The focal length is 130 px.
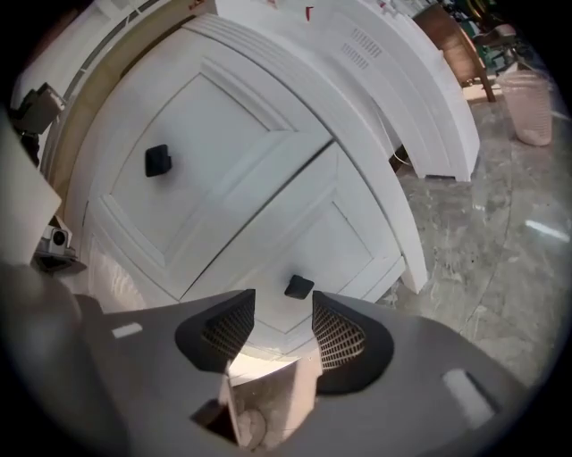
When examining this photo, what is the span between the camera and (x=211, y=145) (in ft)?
0.39

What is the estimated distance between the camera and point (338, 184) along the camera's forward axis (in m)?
0.15

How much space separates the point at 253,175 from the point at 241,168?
0.02 meters

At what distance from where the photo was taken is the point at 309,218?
5.86 inches

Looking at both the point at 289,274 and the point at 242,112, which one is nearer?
the point at 242,112

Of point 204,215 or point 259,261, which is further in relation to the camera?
point 259,261

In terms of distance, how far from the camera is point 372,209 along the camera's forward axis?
0.16m

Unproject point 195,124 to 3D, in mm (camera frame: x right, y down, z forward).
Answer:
(-96, -110, 110)

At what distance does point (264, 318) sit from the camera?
0.609 feet

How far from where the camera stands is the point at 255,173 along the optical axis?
0.420ft

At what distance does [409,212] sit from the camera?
0.586ft

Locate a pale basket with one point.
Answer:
(526, 107)

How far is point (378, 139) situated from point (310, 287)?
87.4cm

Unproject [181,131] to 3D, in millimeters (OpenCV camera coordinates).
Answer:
(-112, -104, 109)

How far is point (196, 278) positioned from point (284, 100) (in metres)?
0.23

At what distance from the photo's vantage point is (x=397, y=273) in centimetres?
20.7

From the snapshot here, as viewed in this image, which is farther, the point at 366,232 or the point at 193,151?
the point at 366,232

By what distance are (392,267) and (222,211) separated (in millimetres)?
284
